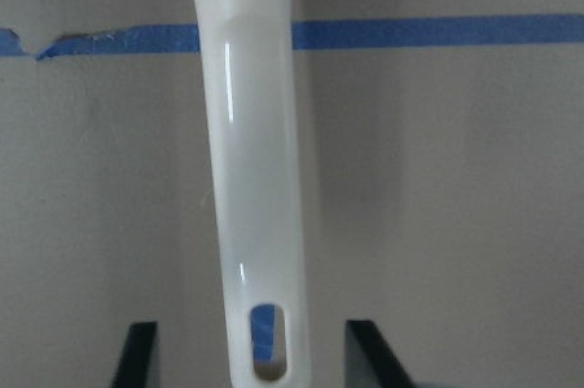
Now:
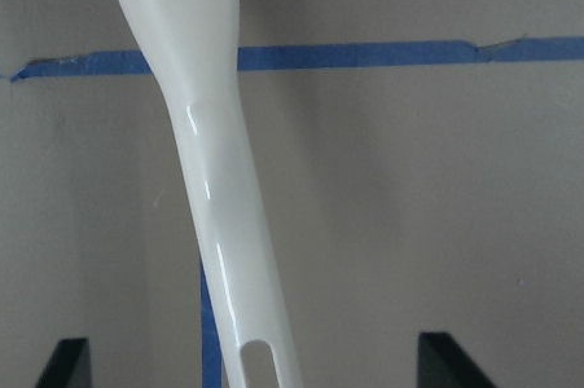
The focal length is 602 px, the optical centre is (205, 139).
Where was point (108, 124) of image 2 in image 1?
[149, 111]
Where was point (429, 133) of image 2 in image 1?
[531, 126]
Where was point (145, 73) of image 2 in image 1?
[194, 49]
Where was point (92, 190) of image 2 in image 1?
[130, 186]
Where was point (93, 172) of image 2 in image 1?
[132, 166]
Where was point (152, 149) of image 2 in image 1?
[200, 140]
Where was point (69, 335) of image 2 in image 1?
[102, 344]
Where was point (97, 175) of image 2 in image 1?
[136, 169]
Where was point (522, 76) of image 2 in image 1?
out of view
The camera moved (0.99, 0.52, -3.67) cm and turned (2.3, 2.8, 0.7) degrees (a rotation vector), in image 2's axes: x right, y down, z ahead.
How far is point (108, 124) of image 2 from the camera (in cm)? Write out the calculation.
In image 1: (149, 111)
Lens distortion: small
Corrected for the turn = (149, 111) rotated by (-2.3, -2.8, -0.7) degrees = (119, 136)
Shift in y = 136 − 124 = 12 px
Pixels from centre = 136 − 139 = -3 px
Depth = (focal length × move down − pixels from centre × move ahead) ÷ shift = (602 × 0.52 − (-3) × (-3.67)) ÷ 12 = (313.04 − 11.01) ÷ 12 = 302.03 ÷ 12 = 25.2 cm
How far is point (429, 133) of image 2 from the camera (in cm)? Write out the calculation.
In image 1: (531, 126)
Lens distortion: small
Corrected for the turn = (531, 126) rotated by (-2.3, -2.8, -0.7) degrees = (494, 146)
Shift in x = 494 − 429 = 65 px
Pixels from centre = 494 − 205 = 289 px
Depth = (focal length × move right − pixels from centre × move ahead) ÷ shift = (602 × 0.99 − 289 × (-3.67)) ÷ 65 = (595.98 − (-1060.63)) ÷ 65 = 1656.61 ÷ 65 = 25.5 cm
